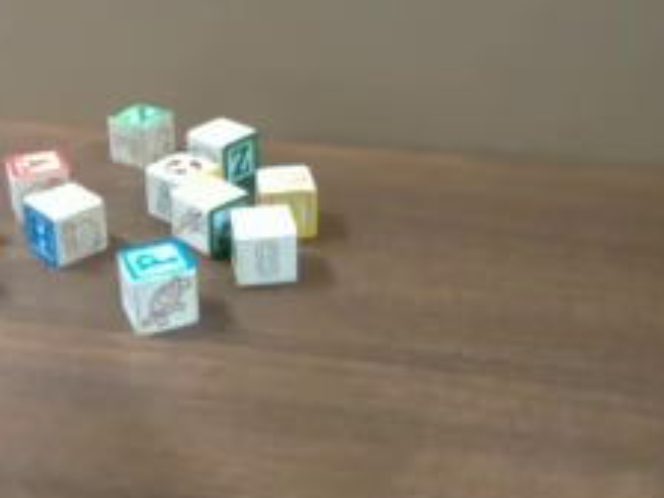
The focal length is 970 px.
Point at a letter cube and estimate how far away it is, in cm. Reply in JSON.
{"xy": [66, 235], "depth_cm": 48.2}
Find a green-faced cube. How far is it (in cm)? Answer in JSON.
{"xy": [226, 143], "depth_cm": 54.9}
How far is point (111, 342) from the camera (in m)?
0.426
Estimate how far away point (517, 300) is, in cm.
47.0
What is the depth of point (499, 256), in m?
0.509
